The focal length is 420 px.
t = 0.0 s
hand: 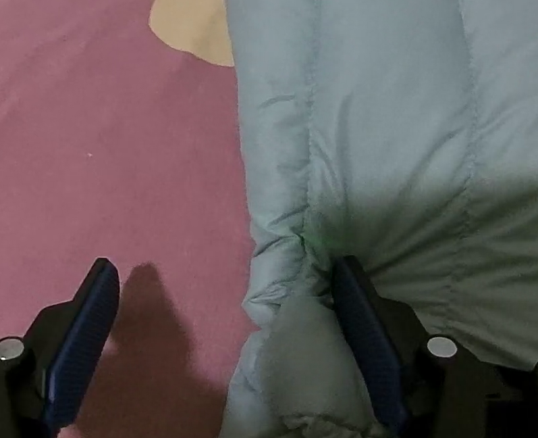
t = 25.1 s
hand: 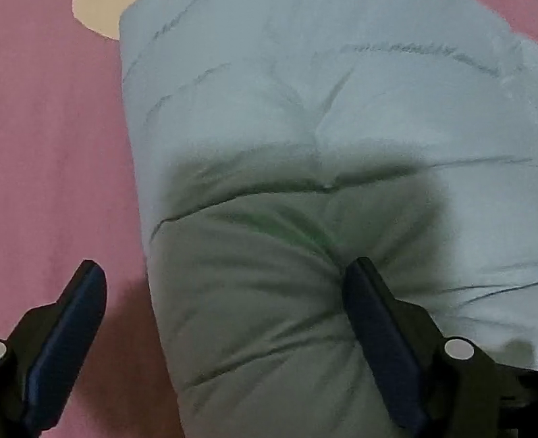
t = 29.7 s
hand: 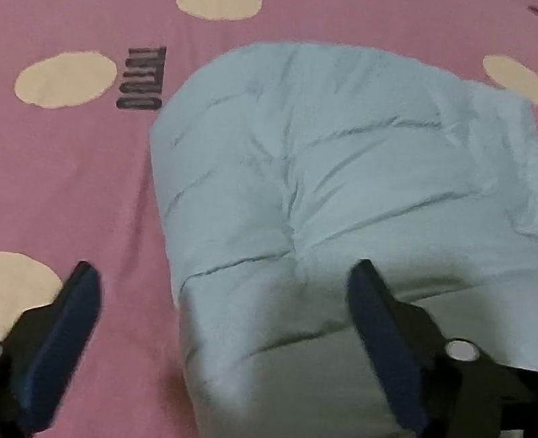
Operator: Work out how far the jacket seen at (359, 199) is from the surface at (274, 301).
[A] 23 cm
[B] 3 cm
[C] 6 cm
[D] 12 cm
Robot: [C] 6 cm
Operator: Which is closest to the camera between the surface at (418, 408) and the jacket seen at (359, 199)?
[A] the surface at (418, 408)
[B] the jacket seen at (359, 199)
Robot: [A] the surface at (418, 408)
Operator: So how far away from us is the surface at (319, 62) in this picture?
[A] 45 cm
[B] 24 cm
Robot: [B] 24 cm
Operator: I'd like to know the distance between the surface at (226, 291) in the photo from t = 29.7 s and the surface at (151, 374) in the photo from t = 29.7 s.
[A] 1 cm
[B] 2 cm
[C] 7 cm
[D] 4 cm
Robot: [C] 7 cm
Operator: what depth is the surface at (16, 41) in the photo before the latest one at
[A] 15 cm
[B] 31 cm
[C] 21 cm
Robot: [C] 21 cm
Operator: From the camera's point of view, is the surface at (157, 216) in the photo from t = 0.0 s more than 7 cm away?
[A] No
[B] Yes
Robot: [B] Yes
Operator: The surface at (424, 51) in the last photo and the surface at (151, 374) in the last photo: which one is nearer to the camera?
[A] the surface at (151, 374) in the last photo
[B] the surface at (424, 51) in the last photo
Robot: [A] the surface at (151, 374) in the last photo
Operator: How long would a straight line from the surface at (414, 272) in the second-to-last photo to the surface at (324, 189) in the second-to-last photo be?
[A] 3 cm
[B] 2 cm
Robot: [A] 3 cm
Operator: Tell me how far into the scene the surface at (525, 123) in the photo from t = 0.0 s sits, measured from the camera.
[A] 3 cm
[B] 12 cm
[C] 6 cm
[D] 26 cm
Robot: [B] 12 cm
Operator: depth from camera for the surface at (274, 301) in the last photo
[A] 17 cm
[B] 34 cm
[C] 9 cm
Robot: [A] 17 cm
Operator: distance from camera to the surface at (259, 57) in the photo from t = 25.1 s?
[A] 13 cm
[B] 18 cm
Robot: [A] 13 cm
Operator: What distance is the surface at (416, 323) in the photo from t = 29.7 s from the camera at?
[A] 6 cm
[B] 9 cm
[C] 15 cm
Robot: [B] 9 cm
